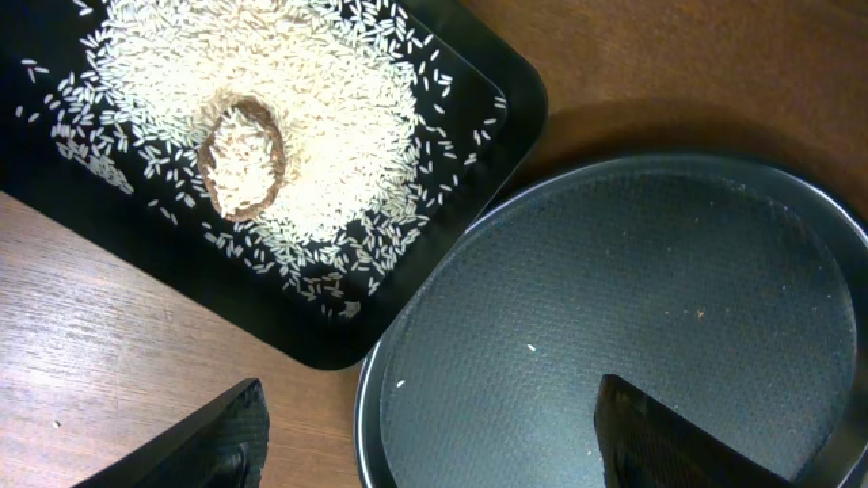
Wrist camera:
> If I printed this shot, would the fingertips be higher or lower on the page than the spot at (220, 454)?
Higher
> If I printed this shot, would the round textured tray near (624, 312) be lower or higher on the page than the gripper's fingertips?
Higher
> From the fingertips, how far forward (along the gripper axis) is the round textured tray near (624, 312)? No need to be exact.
Roughly 6 inches
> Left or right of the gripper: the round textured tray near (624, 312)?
Right
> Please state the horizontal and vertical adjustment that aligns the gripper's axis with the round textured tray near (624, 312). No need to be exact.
Right by 5 inches, down by 3 inches
